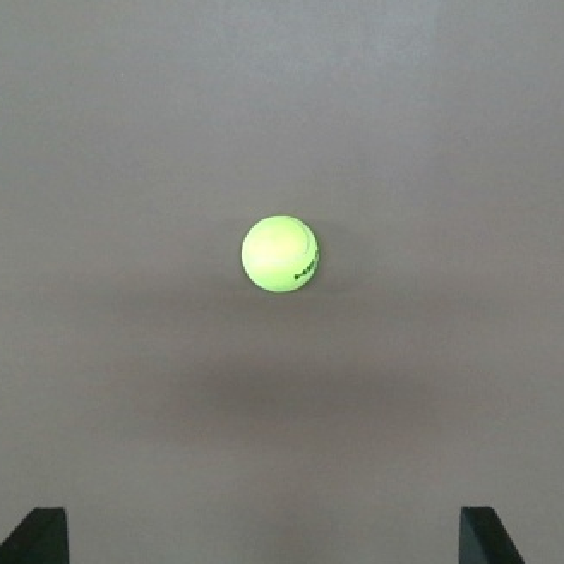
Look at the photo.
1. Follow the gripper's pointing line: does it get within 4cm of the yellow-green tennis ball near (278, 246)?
No.
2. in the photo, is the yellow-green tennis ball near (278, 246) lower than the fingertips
No.
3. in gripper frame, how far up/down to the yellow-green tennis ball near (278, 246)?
Up 4.8cm.
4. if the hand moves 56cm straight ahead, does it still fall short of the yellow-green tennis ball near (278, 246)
No.
